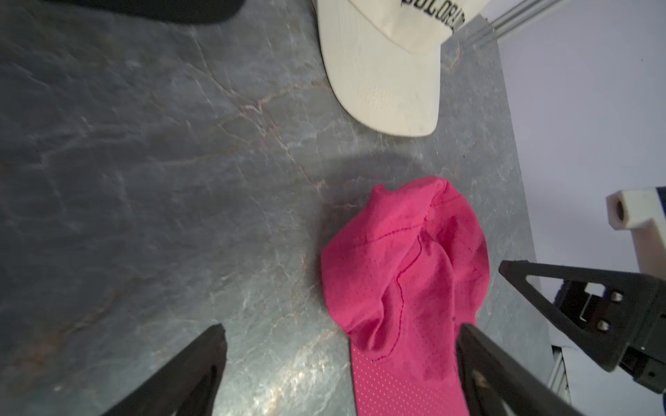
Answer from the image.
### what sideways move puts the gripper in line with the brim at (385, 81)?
0.047 m to the right.

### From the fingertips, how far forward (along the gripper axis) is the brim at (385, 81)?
0.184 m.

